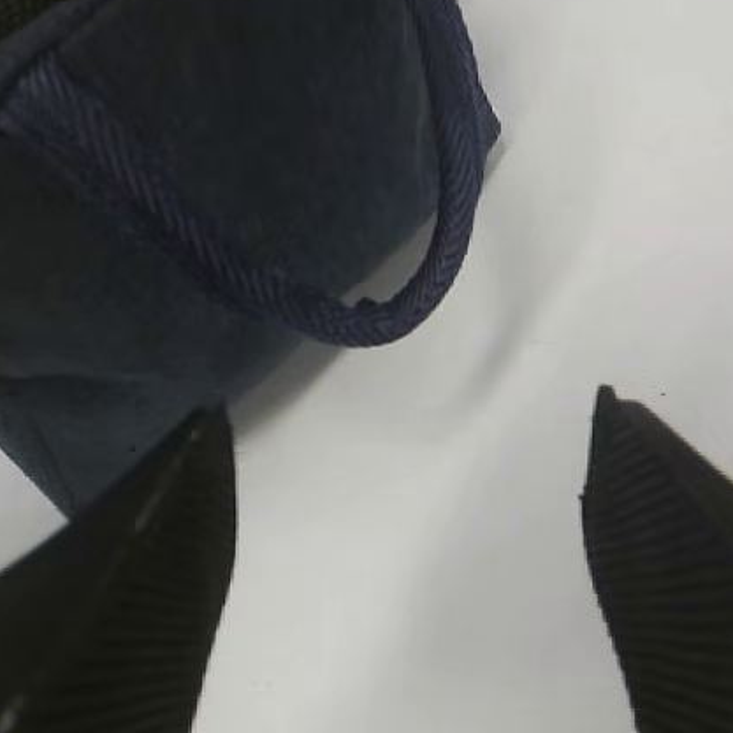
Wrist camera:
side offset from the gripper to the bag located at (157, 116) (centimetres): left by 6
Up/down (gripper camera) from the gripper's centerline to the bag located at (157, 116): up
